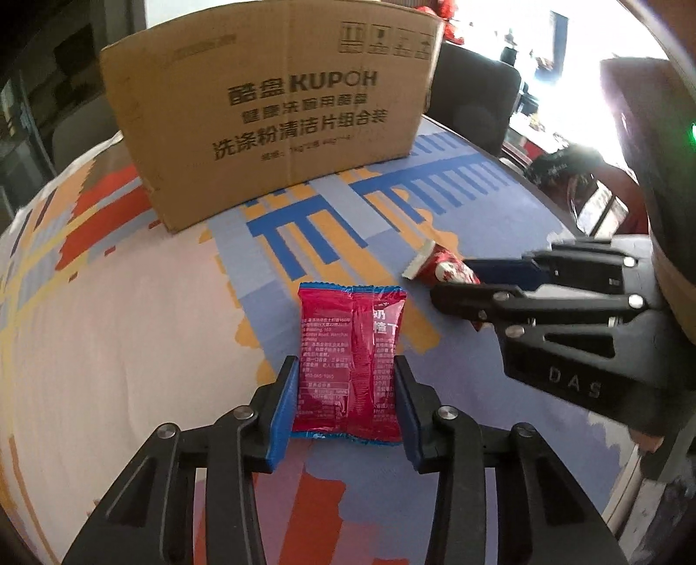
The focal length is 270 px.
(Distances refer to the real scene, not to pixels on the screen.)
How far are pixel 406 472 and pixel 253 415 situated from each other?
7.9cm

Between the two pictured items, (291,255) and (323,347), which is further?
(291,255)

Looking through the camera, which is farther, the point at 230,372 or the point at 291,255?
the point at 291,255

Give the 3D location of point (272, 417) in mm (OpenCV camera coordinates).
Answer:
(-23, 38, 75)

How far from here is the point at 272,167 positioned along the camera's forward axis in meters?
0.172

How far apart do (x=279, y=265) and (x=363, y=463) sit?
0.392ft

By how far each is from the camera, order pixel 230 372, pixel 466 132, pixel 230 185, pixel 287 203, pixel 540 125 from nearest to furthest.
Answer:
pixel 230 372, pixel 230 185, pixel 287 203, pixel 466 132, pixel 540 125

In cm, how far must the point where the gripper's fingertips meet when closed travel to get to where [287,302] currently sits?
4.7

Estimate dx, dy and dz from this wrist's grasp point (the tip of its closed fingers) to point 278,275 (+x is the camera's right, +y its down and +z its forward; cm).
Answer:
(-3.9, -4.7, 2.5)

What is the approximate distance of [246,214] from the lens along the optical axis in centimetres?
18.2

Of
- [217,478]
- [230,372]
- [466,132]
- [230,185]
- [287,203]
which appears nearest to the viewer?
[217,478]

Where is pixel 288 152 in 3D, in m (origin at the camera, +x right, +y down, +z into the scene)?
(-0.040, -0.102, 0.169)

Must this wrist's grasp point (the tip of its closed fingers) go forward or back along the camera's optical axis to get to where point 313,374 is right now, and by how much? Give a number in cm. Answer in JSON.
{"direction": "back", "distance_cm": 2.0}

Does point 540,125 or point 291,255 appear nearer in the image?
point 291,255

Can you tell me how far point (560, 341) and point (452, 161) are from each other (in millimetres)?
240

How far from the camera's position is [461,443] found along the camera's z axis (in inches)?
2.38

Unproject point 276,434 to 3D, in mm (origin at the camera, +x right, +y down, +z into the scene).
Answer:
(-20, 41, 70)

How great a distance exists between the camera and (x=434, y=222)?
0.188 metres

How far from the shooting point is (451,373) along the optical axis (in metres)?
0.129

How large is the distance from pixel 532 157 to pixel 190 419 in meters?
2.102

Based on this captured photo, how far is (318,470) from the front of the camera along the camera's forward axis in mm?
103

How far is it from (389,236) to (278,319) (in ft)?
0.302

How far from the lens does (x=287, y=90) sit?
12.6cm

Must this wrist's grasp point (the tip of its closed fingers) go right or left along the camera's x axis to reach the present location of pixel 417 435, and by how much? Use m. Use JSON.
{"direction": "right", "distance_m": 0.022}

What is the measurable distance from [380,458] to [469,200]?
0.695ft

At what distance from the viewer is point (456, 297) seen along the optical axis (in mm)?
129

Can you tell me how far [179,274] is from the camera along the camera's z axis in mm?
152
